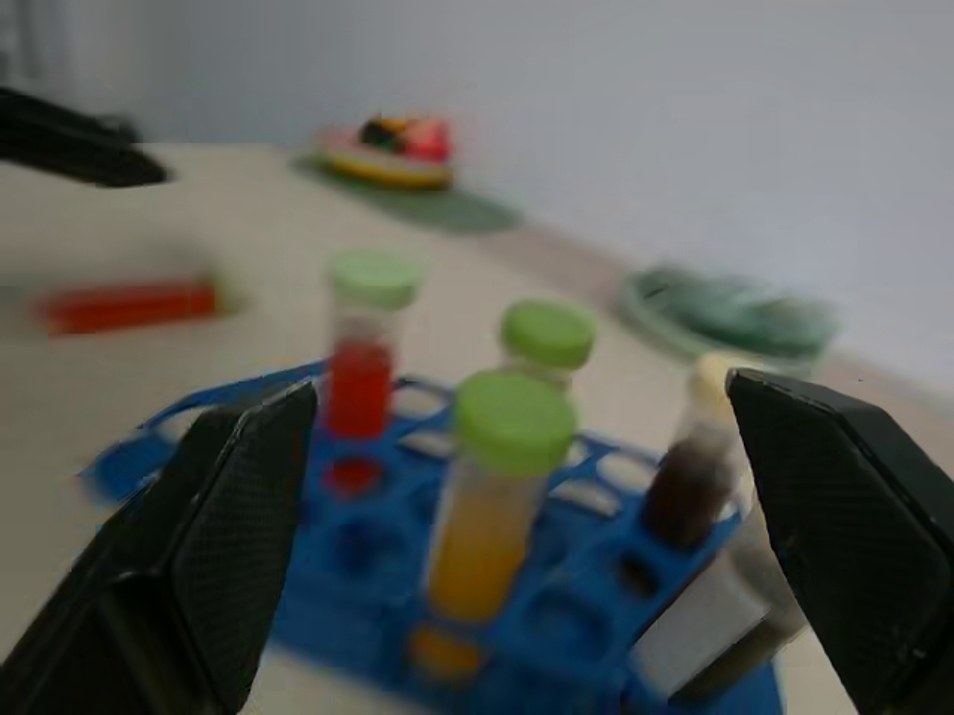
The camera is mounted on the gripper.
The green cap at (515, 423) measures 3 centimetres across.
